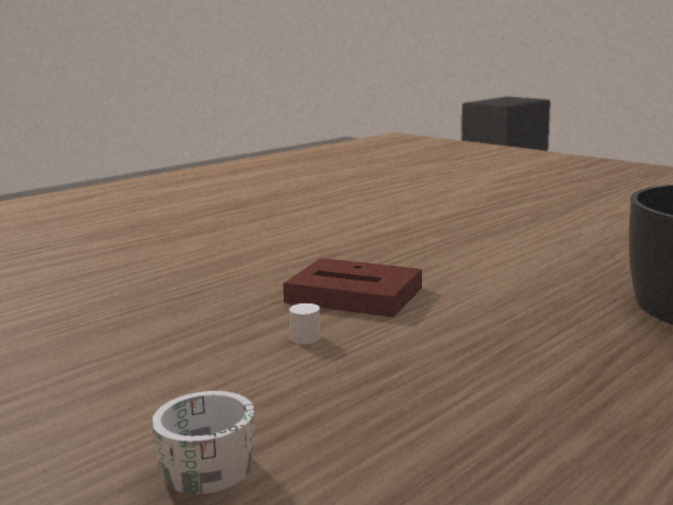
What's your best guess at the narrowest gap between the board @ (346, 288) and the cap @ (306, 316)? 3.6 centimeters.
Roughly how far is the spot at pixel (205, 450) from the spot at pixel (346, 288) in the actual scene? 19.3 centimeters.
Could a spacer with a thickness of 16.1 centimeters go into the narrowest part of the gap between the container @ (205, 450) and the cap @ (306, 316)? No.
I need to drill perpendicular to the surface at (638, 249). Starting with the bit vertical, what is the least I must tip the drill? 86°.
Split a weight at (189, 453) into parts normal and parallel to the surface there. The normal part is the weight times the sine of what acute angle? 3°.
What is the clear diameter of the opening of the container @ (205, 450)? 3.2 centimeters.
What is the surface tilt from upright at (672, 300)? 12°.
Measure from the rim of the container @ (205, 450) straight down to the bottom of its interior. 1.9 centimeters.
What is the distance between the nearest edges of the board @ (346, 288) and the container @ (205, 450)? 15.3 centimeters.
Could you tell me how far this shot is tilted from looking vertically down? 73°.
